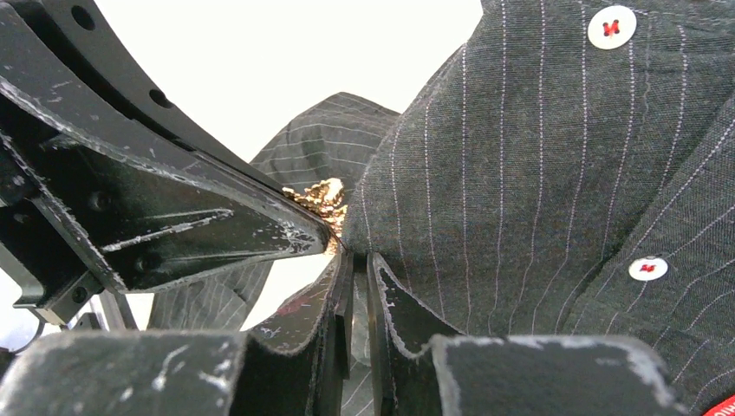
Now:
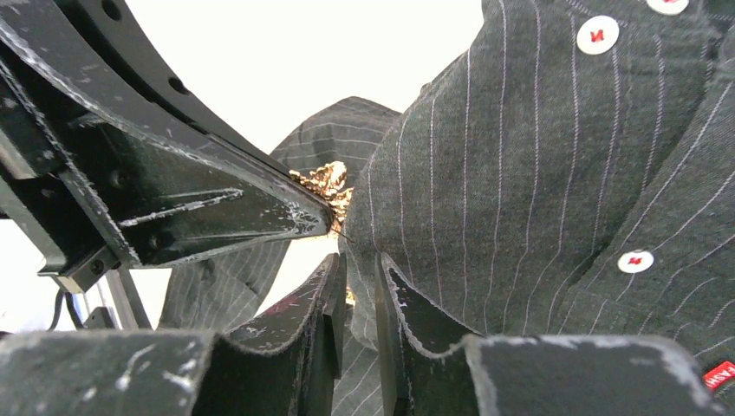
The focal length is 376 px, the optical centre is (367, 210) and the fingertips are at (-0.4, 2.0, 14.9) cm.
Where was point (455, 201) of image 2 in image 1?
[454, 214]
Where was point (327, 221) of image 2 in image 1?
[323, 240]
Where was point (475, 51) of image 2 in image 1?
[471, 52]
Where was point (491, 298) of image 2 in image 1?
[496, 311]
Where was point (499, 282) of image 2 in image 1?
[505, 298]
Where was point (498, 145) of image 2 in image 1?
[499, 154]
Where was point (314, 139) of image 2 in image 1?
[302, 139]
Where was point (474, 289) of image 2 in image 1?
[478, 304]
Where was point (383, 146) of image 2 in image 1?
[376, 157]
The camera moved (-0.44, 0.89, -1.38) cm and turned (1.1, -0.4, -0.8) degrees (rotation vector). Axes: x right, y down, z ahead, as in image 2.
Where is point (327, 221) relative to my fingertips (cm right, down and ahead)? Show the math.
Match in image 1: (323, 240)
Lens distortion: small
Without the rotation = (323, 240) rotated by (-1.1, 0.4, 0.8) degrees = (325, 247)
Shift in y = 247 - 221 = 26 px
Pixels from centre = 247 - 210 = 37 px
Depth = (focal length · move down - pixels from centre · move ahead) / shift = (376 · 0.89 - 37 · (-1.38)) / 26 = (334.64 - (-51.06)) / 26 = 385.7 / 26 = 14.8 cm
Right of the camera = (x - centre x) · depth / focal length = (327 - 367) · 14.8 / 376 = -1.6 cm
Down from the camera = (y - centre y) · depth / focal length = (221 - 210) · 14.8 / 376 = 0.4 cm
Offset = (right, down, depth) - fingertips = (-1.6, 0.4, 14.8) - (-0.4, 2.0, 14.9) = (-1.2, -1.6, -0.1) cm
Between the fingers? maybe
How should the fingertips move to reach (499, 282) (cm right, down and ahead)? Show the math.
Match in image 1: (505, 298)
Lens distortion: small
Without the rotation = (505, 298) rotated by (-1.1, 0.4, 0.8) degrees = (507, 308)
Shift in y = 308 - 282 = 26 px
Pixels from centre = 308 - 210 = 98 px
Depth = (focal length · move down - pixels from centre · move ahead) / shift = (376 · 0.89 - 98 · (-1.38)) / 26 = (334.64 - (-135.24)) / 26 = 469.88 / 26 = 18.1 cm
Right of the camera = (x - centre x) · depth / focal length = (499 - 367) · 18.1 / 376 = 6.4 cm
Down from the camera = (y - centre y) · depth / focal length = (282 - 210) · 18.1 / 376 = 3.5 cm
Offset = (right, down, depth) - fingertips = (6.4, 3.5, 18.1) - (-0.4, 2.0, 14.9) = (6.8, 1.5, 3.2) cm
Between the fingers? no
